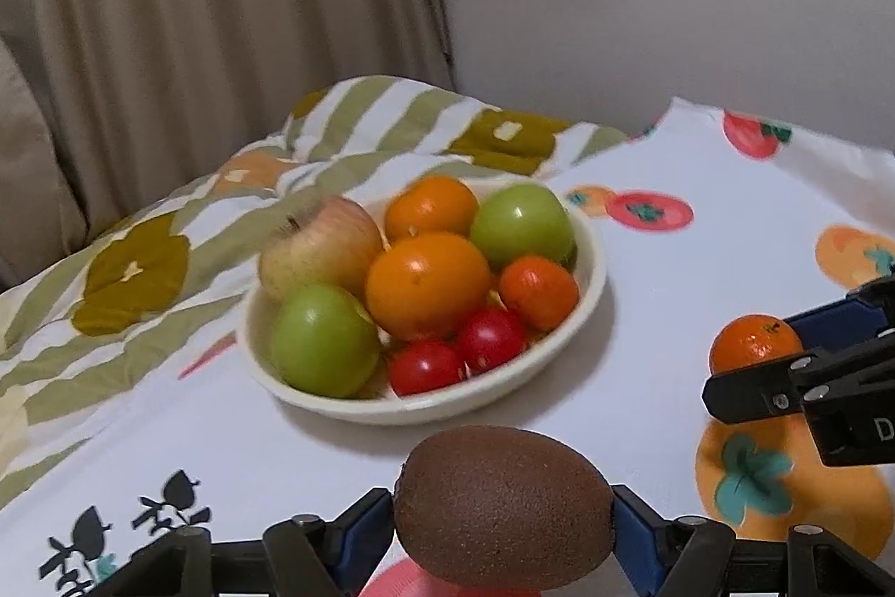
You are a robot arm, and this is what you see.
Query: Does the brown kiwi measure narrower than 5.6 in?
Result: yep
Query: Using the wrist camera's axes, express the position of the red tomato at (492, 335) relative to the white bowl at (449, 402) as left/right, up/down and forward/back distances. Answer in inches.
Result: right by 0.7 in, up by 1.1 in, forward by 1.1 in
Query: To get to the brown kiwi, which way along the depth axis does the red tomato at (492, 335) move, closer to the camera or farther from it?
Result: closer
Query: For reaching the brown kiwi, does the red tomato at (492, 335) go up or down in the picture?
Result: down
